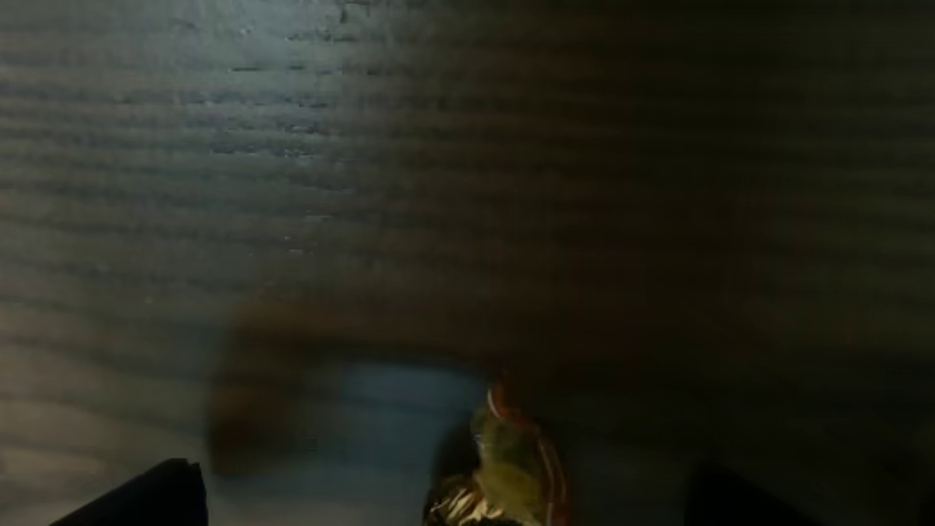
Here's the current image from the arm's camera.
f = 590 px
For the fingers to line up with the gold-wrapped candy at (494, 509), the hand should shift 0.2 in to the right.
